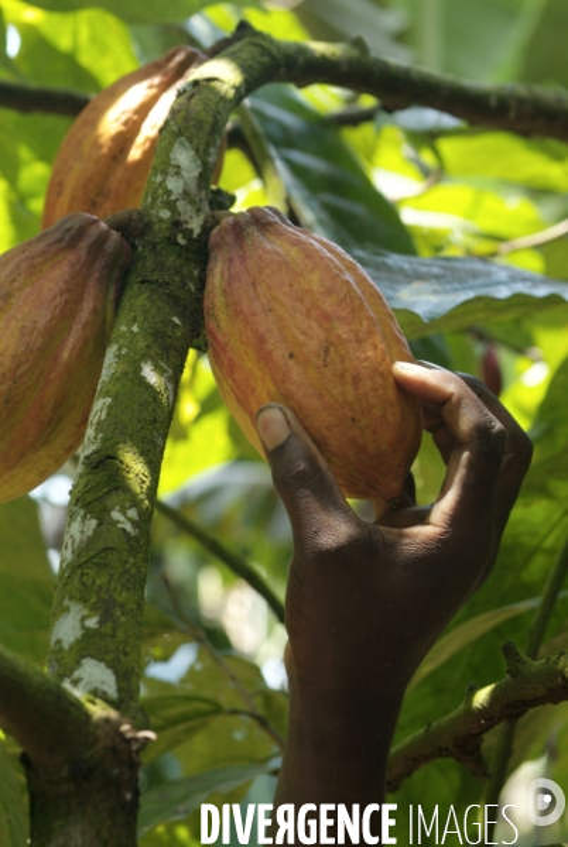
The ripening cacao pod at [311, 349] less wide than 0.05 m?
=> no
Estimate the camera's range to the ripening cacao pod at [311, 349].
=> about 0.716 m
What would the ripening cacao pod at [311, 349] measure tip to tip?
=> about 0.150 m
